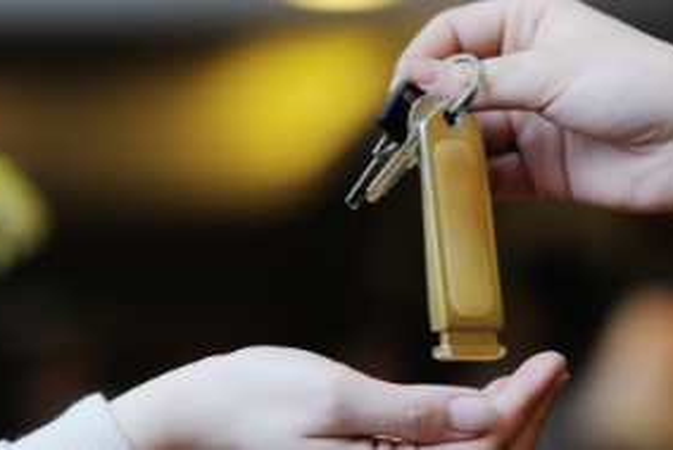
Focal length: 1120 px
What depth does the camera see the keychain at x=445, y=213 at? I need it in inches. ~15.7 inches
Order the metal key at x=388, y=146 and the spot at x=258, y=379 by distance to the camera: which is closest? the spot at x=258, y=379
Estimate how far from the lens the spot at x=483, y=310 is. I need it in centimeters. ~39.1 centimeters
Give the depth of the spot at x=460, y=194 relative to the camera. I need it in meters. ~0.404 meters
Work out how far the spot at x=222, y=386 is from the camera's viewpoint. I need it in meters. ~0.393 meters
